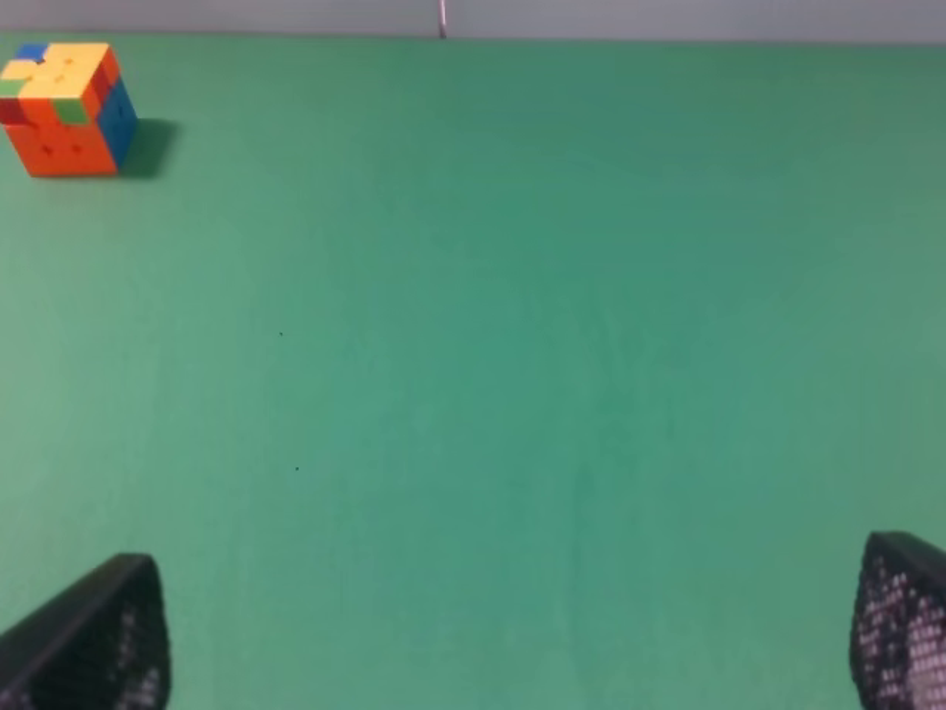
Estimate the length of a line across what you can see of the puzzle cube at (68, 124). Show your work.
Actual size ~ 7.9 cm
Endpoints: (68, 43), (68, 175)
Size in pixels = 175 - 43 = 132 px
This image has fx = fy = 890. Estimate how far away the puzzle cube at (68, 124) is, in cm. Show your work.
Distance = focal length * actual size / size in pixels = 890 * 7.9 / 132 = 53.3 cm
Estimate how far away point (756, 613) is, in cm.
35.9
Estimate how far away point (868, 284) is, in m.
0.480
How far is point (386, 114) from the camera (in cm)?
59.6
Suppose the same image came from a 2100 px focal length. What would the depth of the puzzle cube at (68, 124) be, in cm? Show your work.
Distance = focal length * actual size / size in pixels = 2100 * 7.9 / 132 = 125.7 cm
